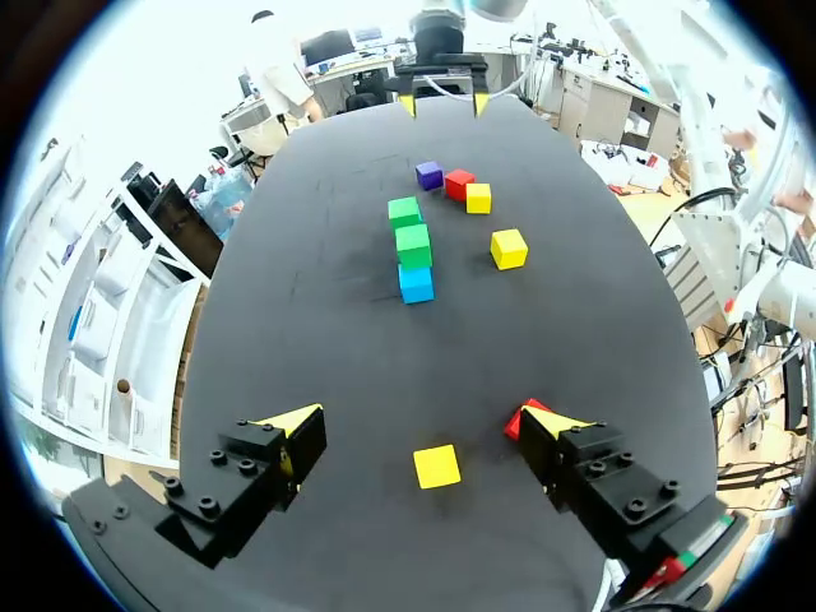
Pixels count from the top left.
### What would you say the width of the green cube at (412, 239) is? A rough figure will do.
Something like 3 centimetres.

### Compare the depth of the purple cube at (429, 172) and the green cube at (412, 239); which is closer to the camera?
That's the green cube.

